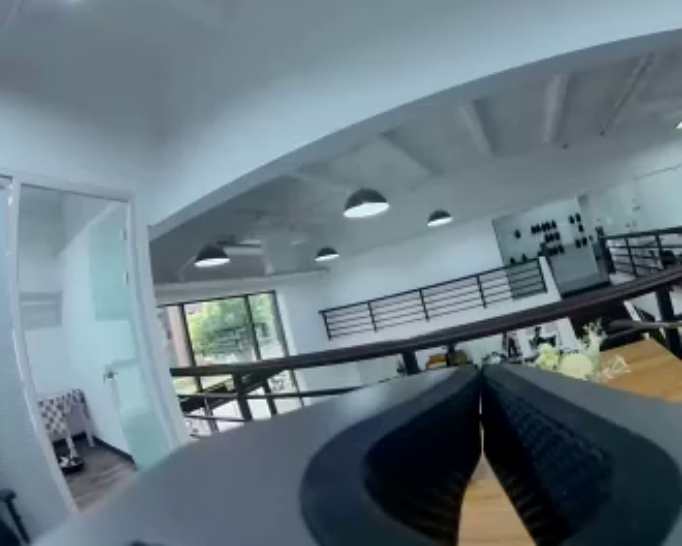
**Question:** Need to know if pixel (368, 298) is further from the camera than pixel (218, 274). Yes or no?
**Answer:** Yes.

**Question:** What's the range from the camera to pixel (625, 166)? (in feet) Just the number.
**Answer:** 15.5

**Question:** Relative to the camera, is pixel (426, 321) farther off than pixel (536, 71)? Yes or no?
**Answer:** Yes.

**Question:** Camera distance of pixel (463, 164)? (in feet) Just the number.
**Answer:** 20.7

